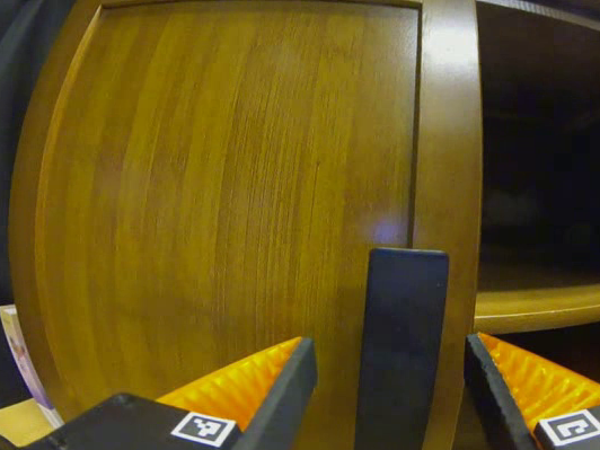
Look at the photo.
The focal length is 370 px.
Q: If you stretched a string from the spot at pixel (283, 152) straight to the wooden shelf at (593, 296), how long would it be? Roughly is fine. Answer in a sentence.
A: In the real scene, the spot at pixel (283, 152) and the wooden shelf at (593, 296) are separated by 26 cm, point to point.
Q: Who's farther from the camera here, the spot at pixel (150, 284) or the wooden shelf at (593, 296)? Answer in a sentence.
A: Of the pair the spot at pixel (150, 284) and the wooden shelf at (593, 296), the one farther out is the wooden shelf at (593, 296).
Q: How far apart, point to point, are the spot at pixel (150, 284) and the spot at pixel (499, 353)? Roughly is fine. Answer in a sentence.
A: The distance of the spot at pixel (150, 284) from the spot at pixel (499, 353) is about 17 cm.
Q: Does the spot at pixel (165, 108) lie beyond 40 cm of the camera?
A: No.
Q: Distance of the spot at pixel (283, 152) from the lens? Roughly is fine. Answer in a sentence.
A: The distance from the camera to the spot at pixel (283, 152) is 17 cm.
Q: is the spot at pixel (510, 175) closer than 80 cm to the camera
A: Yes.
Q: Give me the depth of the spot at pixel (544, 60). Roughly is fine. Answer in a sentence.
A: From where the picture was taken, the spot at pixel (544, 60) is about 23 cm away.
